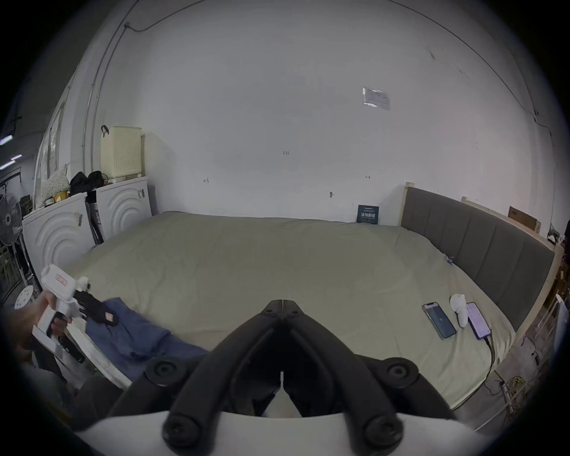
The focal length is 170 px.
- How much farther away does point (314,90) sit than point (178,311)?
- 57.4cm
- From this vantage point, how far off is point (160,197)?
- 130.9cm
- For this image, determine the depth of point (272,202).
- 124.4cm
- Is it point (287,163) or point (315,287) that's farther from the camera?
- point (287,163)
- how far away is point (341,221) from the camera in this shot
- 124.6cm
